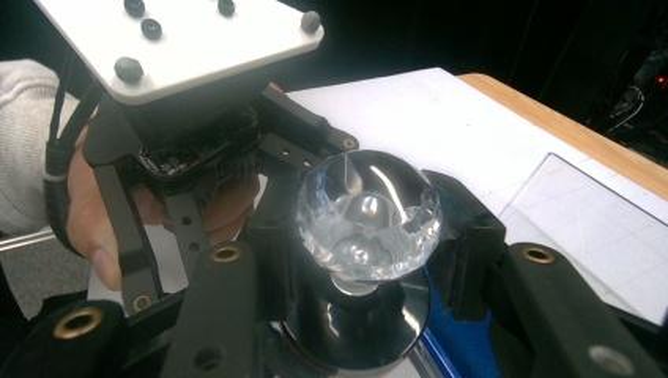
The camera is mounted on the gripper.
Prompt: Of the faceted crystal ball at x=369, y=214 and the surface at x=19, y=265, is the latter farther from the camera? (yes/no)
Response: Yes

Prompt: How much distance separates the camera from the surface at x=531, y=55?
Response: 1.291 meters

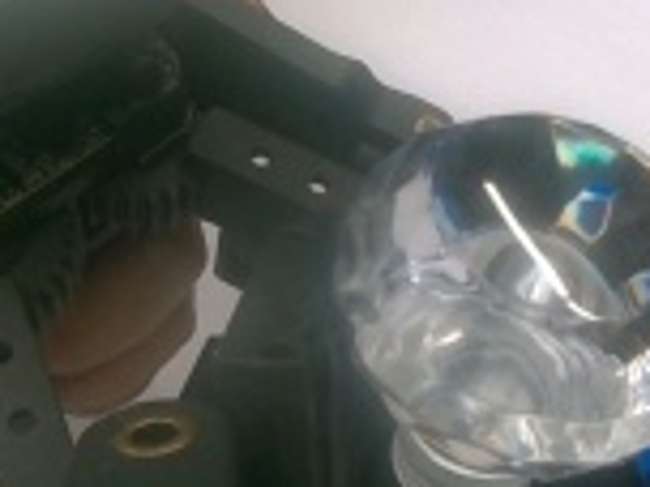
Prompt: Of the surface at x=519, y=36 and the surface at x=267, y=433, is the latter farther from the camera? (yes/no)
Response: No

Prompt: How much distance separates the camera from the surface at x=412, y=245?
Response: 0.084 meters

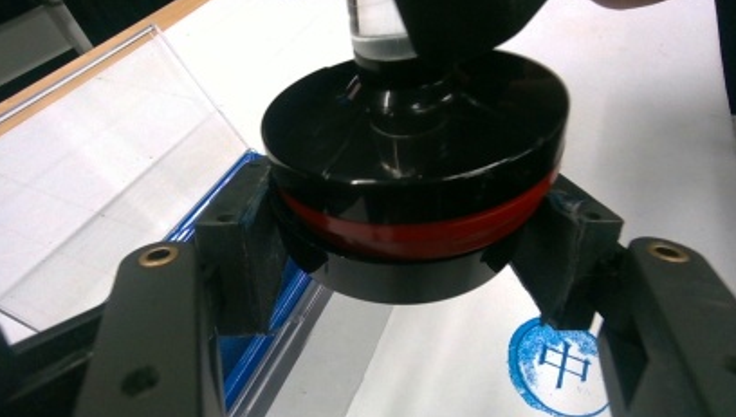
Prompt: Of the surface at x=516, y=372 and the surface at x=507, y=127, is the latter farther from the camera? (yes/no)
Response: No

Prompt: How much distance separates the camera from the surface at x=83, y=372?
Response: 0.063 meters

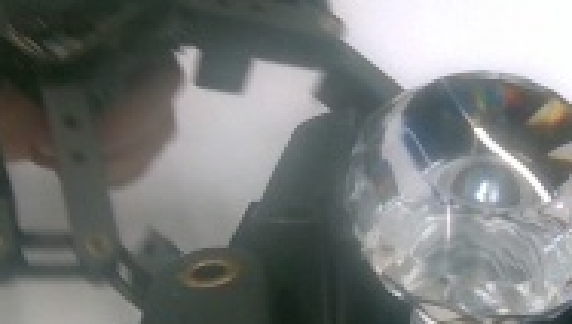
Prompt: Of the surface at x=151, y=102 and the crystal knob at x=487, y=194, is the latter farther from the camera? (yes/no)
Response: No

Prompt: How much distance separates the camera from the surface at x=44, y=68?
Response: 0.187 meters

